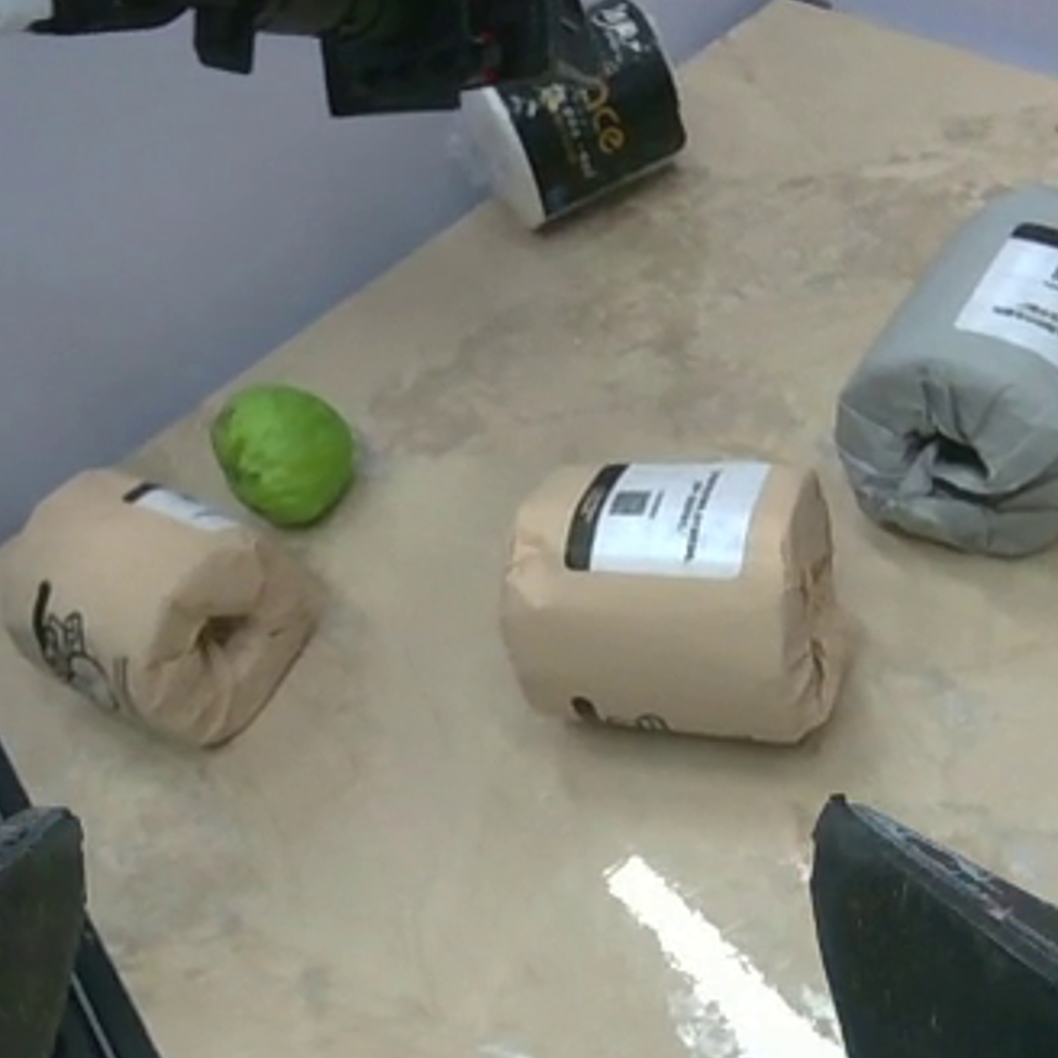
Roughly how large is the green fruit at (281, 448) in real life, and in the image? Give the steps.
Actual size ≈ 7.6 cm
Endpoints: (232, 399), (334, 502)
Size in the image = √((334 - 232)² + (502 - 399)²) = 145 px
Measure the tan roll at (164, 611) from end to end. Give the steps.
Actual size ≈ 14.6 cm
Endpoints: (14, 545), (292, 667)
Size in the image = √((292 - 14)² + (667 - 545)²) = 304 px
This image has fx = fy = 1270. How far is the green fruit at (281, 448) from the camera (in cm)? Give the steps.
Depth = focal length · actual size / size in the image = 1270 · 7.6 / 145 = 66.6 cm
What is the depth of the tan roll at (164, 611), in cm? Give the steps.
Depth = focal length · actual size / size in the image = 1270 · 14.6 / 304 = 61.0 cm
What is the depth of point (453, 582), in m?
0.643
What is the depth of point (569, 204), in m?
0.763
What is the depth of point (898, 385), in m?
0.505
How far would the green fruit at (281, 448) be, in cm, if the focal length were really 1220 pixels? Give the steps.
Depth = focal length · actual size / size in the image = 1220 · 7.6 / 145 = 63.9 cm
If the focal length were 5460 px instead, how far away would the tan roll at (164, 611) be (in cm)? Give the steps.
Depth = focal length · actual size / size in the image = 5460 · 14.6 / 304 = 262.2 cm
